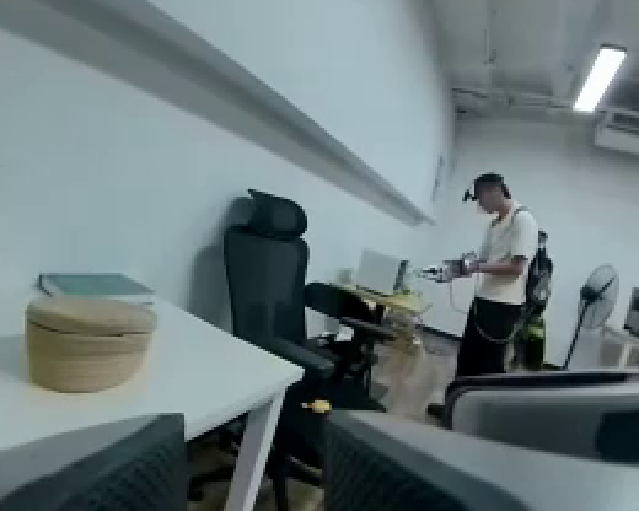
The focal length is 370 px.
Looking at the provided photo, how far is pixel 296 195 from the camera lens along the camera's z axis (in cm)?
182.0

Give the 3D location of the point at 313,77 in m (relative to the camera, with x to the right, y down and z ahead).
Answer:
(-0.008, -0.722, 1.412)

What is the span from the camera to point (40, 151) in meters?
0.684

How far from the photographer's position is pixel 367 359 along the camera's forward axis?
209.5 cm

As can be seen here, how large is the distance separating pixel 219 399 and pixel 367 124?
1.830 metres

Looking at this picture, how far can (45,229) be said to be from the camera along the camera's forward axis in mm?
745

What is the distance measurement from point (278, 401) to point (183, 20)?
95.0cm

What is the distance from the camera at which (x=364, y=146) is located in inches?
81.32

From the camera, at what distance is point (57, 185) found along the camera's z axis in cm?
74.8

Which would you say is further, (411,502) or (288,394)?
(288,394)

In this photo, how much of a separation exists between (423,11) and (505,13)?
908 mm

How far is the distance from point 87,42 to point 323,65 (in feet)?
3.273

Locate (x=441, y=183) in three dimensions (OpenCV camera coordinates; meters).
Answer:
(1.580, -0.913, 4.718)

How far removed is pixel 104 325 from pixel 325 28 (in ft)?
4.821

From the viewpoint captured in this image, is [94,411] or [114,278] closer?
[94,411]

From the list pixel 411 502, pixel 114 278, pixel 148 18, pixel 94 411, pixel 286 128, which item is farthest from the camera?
pixel 286 128

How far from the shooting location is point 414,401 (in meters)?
2.728

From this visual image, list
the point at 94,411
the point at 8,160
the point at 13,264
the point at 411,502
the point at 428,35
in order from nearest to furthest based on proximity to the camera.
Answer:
the point at 411,502
the point at 94,411
the point at 8,160
the point at 13,264
the point at 428,35

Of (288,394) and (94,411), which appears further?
(288,394)

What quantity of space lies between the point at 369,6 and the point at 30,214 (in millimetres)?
1909

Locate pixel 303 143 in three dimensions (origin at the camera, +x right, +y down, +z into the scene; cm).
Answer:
(-6.9, -54.9, 177.0)

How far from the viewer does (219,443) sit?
144.7 cm

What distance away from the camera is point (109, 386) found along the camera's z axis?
0.484m
